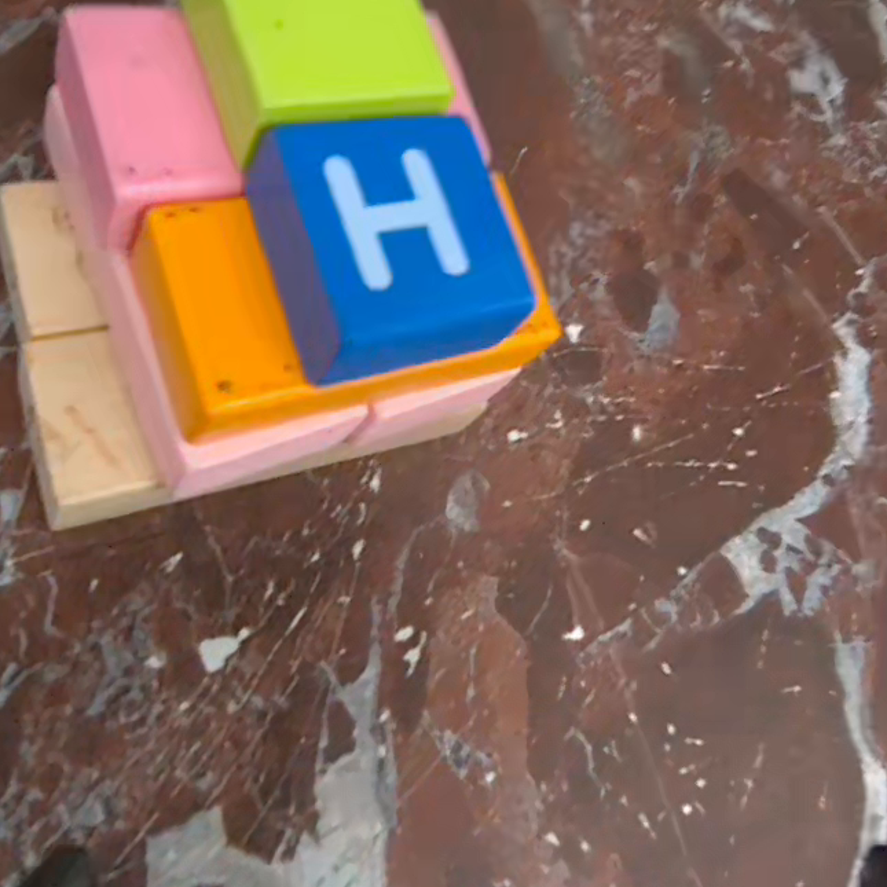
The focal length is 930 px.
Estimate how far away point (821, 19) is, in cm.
30.0
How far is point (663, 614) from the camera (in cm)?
19.1
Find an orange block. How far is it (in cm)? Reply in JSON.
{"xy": [201, 271], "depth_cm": 12.2}
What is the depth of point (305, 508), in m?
0.164
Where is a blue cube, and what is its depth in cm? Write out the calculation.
Location: (403, 282)
Opposite edges: (351, 121), (428, 361)
Apparent size = √((428 - 351)² + (361 - 121)²) = 252 px
Real size ≈ 3.1 cm
Distance from the camera = focal length · real size / apparent size = 930 · 3.1 / 252 = 11.4 cm
